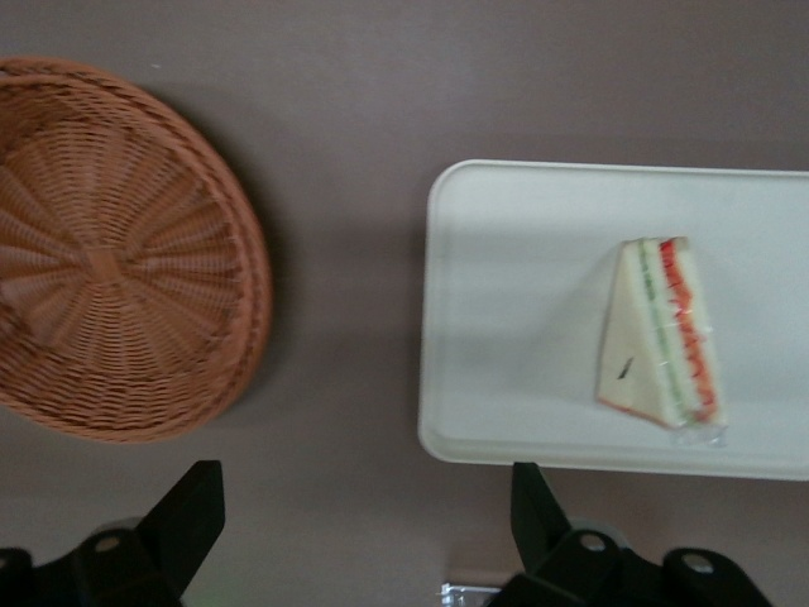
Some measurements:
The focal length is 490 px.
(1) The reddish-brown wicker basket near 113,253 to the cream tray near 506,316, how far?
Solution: 32.8 centimetres
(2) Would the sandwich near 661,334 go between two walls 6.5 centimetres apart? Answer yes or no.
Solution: No
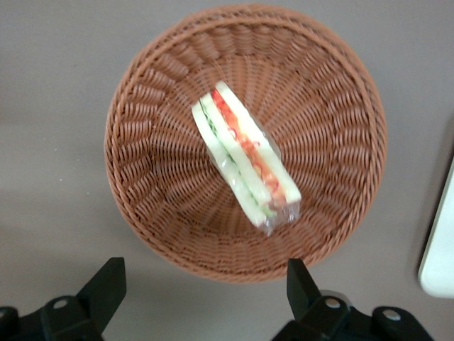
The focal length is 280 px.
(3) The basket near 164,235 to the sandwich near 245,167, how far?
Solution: 14.6 centimetres
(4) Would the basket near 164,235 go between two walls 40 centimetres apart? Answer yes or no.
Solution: Yes
